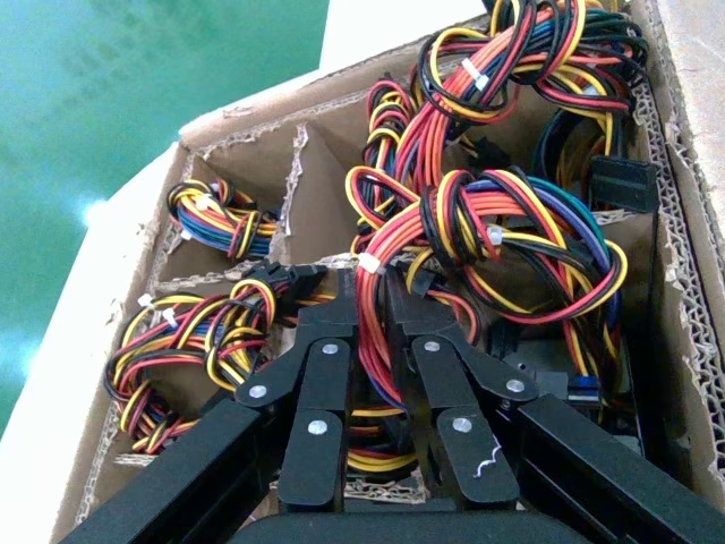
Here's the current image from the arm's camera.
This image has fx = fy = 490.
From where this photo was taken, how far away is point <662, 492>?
About 81 millimetres.
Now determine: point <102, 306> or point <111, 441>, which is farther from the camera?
Point <102, 306>.
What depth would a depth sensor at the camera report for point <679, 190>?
About 172 millimetres.
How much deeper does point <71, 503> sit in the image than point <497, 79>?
About 43 millimetres.
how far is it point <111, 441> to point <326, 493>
About 197 millimetres.
